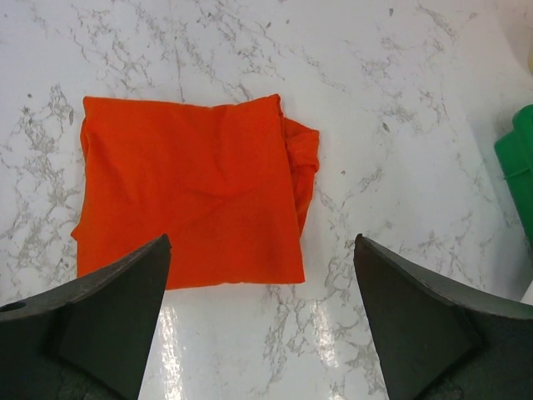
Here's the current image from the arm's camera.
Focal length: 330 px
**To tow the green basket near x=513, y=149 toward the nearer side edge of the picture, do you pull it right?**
yes

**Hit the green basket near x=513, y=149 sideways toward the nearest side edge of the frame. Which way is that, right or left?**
right

